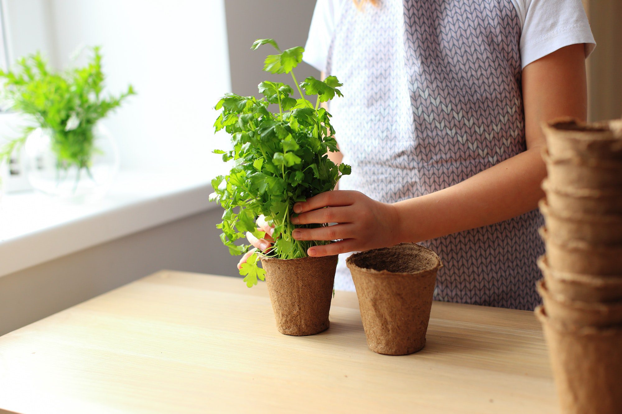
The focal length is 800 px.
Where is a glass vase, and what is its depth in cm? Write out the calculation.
Pixel: (71, 170)
Opposite edges: (25, 161), (117, 168)
Apparent size = √((117 - 25)² + (168 - 161)²) = 92 px
Actual size ≈ 12.7 cm
Depth = focal length × actual size / apparent size = 800 × 12.7 / 92 = 110.4 cm
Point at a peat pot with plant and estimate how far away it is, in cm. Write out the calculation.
Pixel: (280, 183)
Opposite edges: (270, 39), (290, 332)
Apparent size = √((290 - 270)² + (332 - 39)²) = 294 px
Actual size ≈ 26.6 cm
Depth = focal length × actual size / apparent size = 800 × 26.6 / 294 = 72.4 cm
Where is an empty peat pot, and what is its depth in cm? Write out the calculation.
Pixel: (395, 295)
Opposite edges: (394, 353), (395, 245)
Apparent size = √((395 - 394)² + (353 - 245)²) = 108 px
Actual size ≈ 9.5 cm
Depth = focal length × actual size / apparent size = 800 × 9.5 / 108 = 70.4 cm
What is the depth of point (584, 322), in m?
0.550
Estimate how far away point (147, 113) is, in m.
1.371
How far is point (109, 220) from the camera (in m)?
1.043
